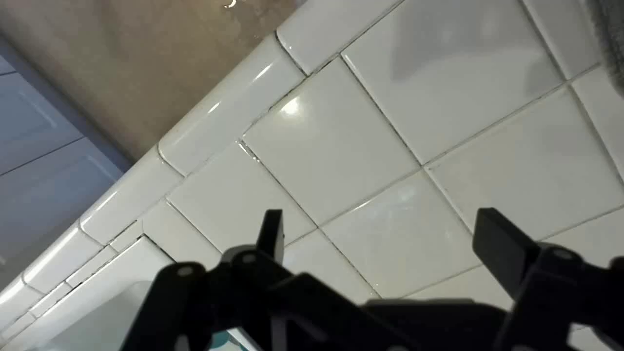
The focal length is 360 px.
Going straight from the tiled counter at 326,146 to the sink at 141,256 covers 0.258 m.
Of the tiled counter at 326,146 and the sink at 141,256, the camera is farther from the sink.
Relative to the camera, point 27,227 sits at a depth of 1.081 m.
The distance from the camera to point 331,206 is 0.322 m.
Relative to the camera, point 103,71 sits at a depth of 1.282 m.
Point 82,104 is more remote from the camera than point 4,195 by 0.292 m.
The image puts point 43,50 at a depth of 1.289 m.
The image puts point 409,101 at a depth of 0.264 m.
